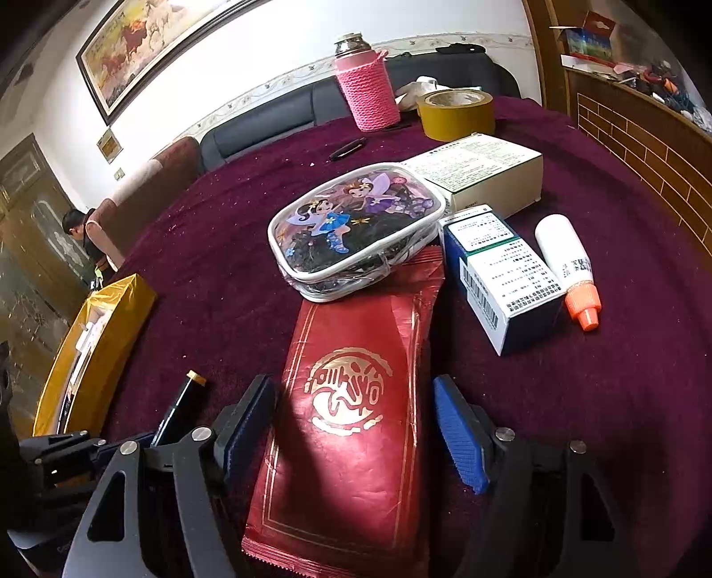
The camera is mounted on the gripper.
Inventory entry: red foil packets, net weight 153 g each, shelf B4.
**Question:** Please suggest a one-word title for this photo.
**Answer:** Tabletop

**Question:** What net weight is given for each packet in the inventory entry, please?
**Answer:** 153 g

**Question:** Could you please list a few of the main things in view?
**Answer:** Red packet, clear pouch, boxes, tape, pink bottle

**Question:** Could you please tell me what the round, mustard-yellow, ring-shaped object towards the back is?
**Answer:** A roll of tape

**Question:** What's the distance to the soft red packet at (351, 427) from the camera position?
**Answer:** 101 millimeters

